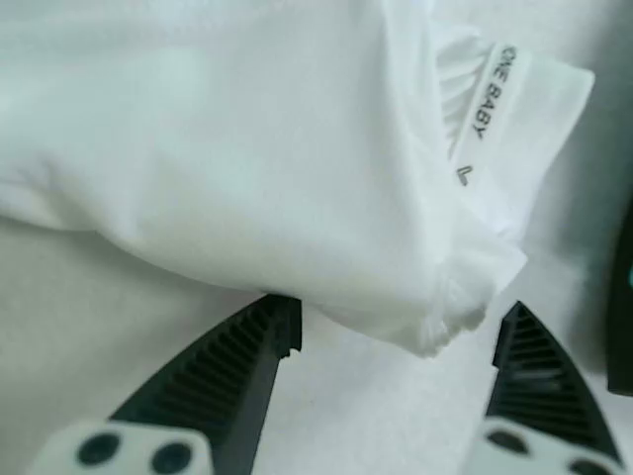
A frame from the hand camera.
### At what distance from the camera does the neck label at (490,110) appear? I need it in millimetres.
~141mm

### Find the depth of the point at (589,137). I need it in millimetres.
~153mm

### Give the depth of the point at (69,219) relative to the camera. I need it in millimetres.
~136mm

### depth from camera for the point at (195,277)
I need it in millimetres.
~137mm

